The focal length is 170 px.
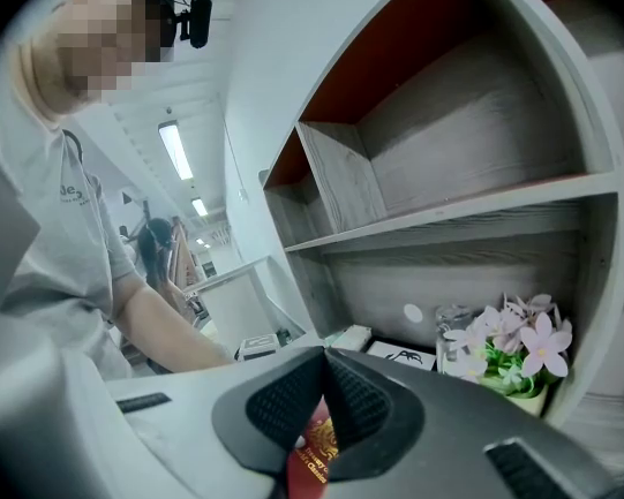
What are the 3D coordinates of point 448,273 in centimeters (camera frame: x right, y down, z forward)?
(22.6, 3.9, 23.8)

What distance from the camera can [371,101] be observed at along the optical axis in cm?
23.3

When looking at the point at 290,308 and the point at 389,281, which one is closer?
the point at 389,281

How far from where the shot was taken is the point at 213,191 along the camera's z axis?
3.564m

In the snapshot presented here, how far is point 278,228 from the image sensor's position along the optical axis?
1.757 ft

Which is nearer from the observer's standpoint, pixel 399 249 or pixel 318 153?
pixel 318 153

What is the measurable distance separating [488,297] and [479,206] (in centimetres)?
20.1

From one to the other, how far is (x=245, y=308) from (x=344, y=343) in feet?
1.965

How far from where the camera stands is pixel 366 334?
1.437 ft

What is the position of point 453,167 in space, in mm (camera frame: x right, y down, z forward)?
(192, -116, 184)

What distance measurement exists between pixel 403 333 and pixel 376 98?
498 mm

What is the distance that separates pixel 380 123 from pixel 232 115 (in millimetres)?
1397

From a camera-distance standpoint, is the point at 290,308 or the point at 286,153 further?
the point at 290,308

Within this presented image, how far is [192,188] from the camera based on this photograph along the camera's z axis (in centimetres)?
302.5

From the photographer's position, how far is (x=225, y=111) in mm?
1294

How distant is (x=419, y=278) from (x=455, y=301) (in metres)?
0.078

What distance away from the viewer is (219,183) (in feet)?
10.891

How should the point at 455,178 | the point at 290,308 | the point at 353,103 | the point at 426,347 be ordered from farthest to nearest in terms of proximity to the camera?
the point at 290,308 → the point at 426,347 → the point at 353,103 → the point at 455,178

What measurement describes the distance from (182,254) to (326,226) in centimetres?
373.6

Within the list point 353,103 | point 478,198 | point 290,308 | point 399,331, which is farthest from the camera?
point 290,308

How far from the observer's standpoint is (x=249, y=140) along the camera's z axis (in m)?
0.924

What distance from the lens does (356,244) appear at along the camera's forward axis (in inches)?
16.52

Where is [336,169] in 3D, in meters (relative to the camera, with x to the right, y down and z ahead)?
(0.038, -0.130, 0.269)
